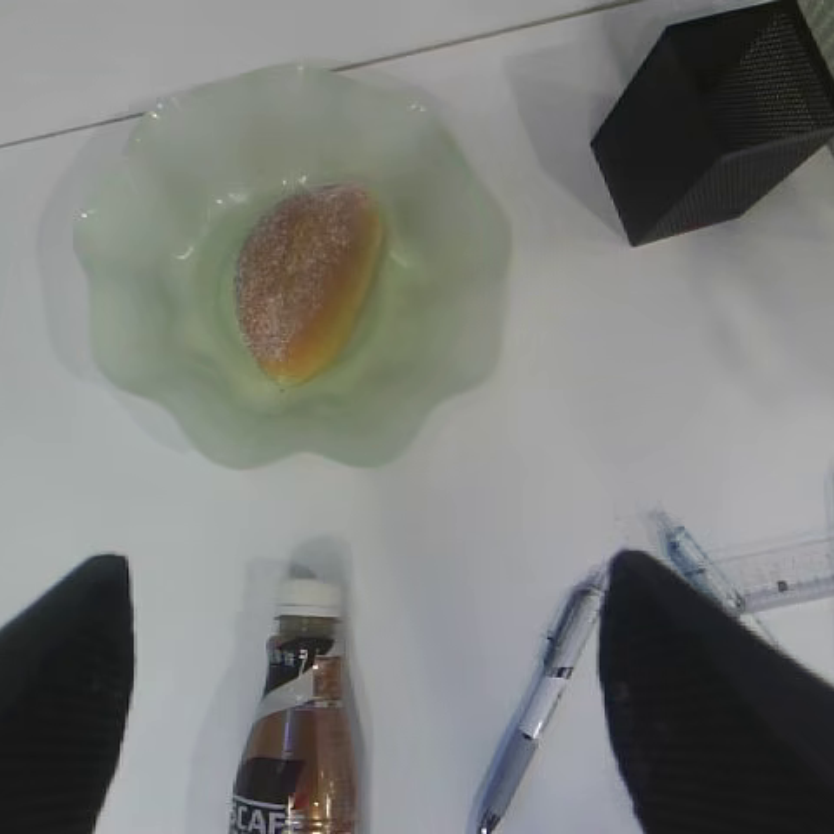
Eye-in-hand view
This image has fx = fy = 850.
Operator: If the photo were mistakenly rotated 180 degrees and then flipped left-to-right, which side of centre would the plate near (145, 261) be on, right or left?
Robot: Left
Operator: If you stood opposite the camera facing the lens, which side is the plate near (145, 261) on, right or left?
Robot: Right
